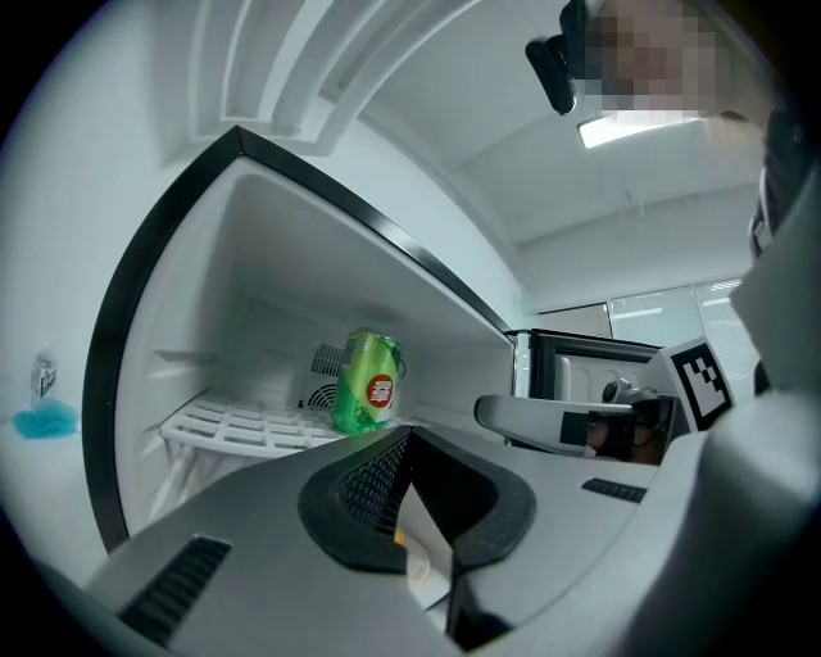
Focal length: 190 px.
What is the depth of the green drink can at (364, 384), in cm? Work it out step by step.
Physical size ≈ 6.0 cm
Edges: (338, 378), (394, 391)
Size in pixels = √((394 - 338)² + (391 - 378)²) = 57 px
Distance = focal length · physical size / size in pixels = 190 · 6.0 / 57 = 20.0 cm
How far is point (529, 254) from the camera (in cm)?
235.8
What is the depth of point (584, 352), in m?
0.237
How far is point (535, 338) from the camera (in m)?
0.273
